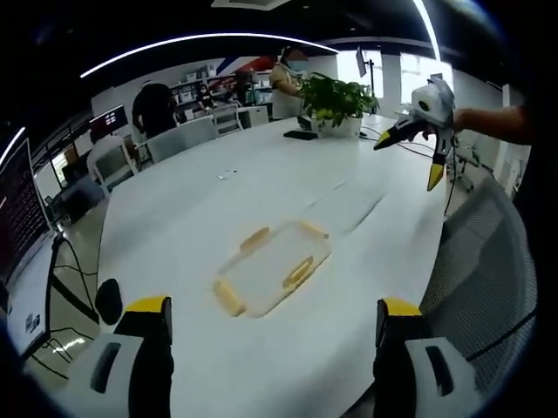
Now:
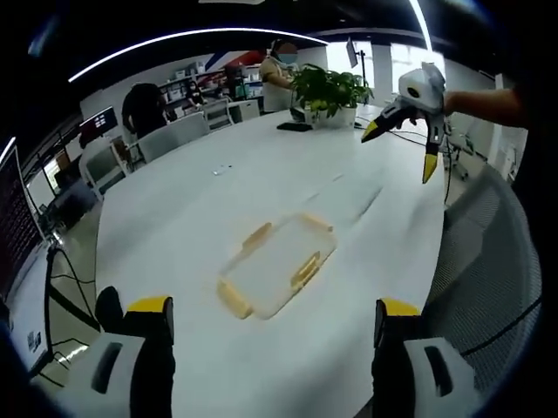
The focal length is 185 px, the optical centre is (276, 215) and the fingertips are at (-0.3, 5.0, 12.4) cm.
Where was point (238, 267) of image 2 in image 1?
[237, 267]
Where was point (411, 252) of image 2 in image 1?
[406, 260]
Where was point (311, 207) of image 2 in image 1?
[309, 215]
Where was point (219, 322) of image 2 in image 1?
[213, 319]
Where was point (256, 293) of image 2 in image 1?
[251, 293]
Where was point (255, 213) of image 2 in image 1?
[255, 218]
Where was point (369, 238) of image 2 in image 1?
[364, 246]
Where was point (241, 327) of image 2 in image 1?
[234, 325]
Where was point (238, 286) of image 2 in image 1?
[234, 286]
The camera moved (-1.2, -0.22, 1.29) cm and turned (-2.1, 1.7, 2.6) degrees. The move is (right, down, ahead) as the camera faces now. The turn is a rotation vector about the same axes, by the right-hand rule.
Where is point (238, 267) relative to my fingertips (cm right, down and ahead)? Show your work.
Match in image 1: (237, 267)
Lens distortion: small
Without the rotation = (237, 267) rotated by (2.1, -1.7, -2.6) degrees = (234, 262)
Parallax in y = 262 - 267 = -5 px, too small to triangulate
Depth by eye ≈ 27.3 cm
Right of the camera ≈ -5.8 cm
Down from the camera ≈ 8.1 cm
Offset = (right, down, depth) - fingertips = (-5.8, 8.1, 27.3) - (-0.3, 5.0, 12.4) = (-5.5, 3.1, 14.9) cm
Between the fingers? no
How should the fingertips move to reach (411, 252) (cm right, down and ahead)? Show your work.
Match in image 1: (406, 260)
Lens distortion: too large to triangulate
Depth by eye ≈ 24.6 cm
Right of the camera ≈ 23.0 cm
Down from the camera ≈ 6.2 cm
Offset = (right, down, depth) - fingertips = (23.0, 6.2, 24.6) - (-0.3, 5.0, 12.4) = (23.3, 1.2, 12.2) cm
Between the fingers? no
